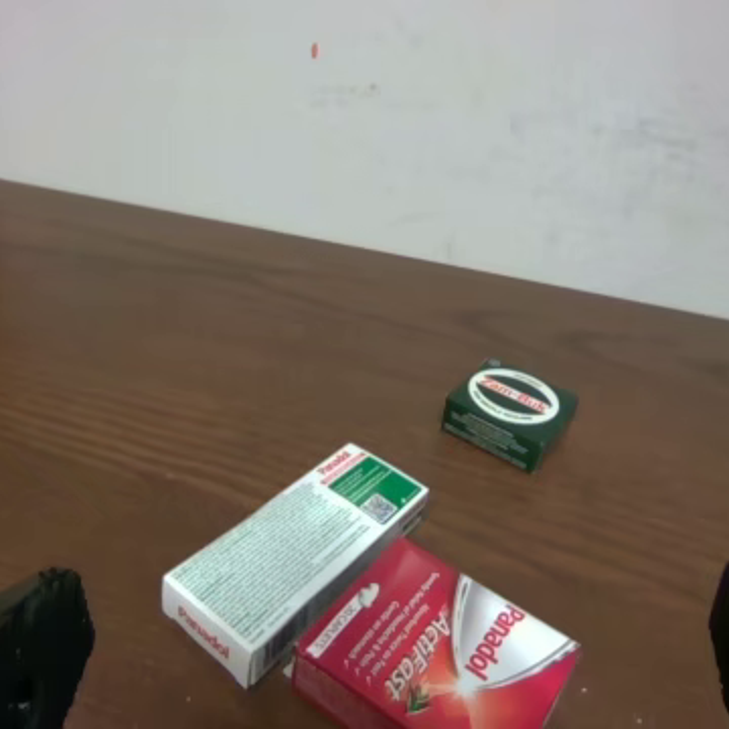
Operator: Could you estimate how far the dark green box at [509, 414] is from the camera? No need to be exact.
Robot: The distance between the lens and the dark green box at [509, 414] is 38 cm.
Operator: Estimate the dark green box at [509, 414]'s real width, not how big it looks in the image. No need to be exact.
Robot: The physical width of the dark green box at [509, 414] comes out to 6 cm.
